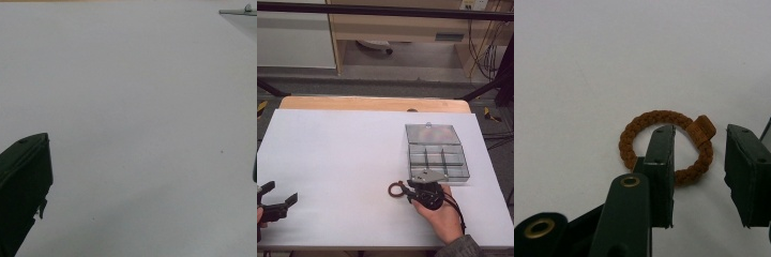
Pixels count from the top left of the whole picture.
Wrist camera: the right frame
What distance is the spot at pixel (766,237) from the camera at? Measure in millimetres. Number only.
106

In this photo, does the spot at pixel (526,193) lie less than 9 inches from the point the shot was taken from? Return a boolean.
true

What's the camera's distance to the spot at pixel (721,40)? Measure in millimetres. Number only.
188

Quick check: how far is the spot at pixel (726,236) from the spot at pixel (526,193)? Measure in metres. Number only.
0.110

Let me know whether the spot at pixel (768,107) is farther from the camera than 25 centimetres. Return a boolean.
false

